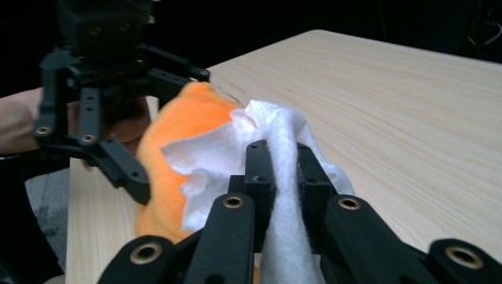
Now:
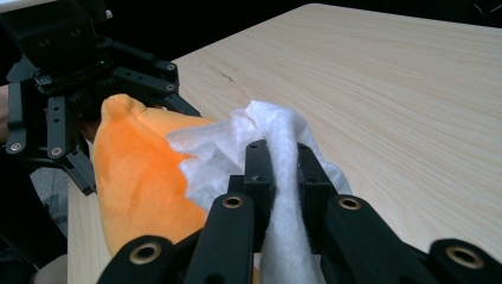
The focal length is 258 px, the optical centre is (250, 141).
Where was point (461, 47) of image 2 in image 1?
[465, 82]
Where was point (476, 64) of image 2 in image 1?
[482, 99]
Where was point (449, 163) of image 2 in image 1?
[463, 199]
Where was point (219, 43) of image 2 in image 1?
[226, 64]
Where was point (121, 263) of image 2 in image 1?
on the gripper
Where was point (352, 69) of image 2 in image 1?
[359, 97]
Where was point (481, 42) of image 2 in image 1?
[484, 77]
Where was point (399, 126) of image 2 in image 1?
[410, 157]
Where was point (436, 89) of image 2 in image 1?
[444, 122]
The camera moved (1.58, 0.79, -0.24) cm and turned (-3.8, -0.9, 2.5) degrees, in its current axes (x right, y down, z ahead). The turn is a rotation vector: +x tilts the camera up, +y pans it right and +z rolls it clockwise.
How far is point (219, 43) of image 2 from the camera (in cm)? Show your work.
Same point in image 1: (226, 64)
Lens distortion: small
With the camera's turn undone = (226, 64) rotated by (3.8, 0.9, -2.5) degrees = (226, 46)
Shift in x = 226 - 219 = 7 px, too small to triangulate
Depth ≈ 57.3 cm
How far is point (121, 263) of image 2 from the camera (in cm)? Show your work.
Same point in image 1: it moves with the camera, so can't triangulate
Depth ≈ 5.1 cm
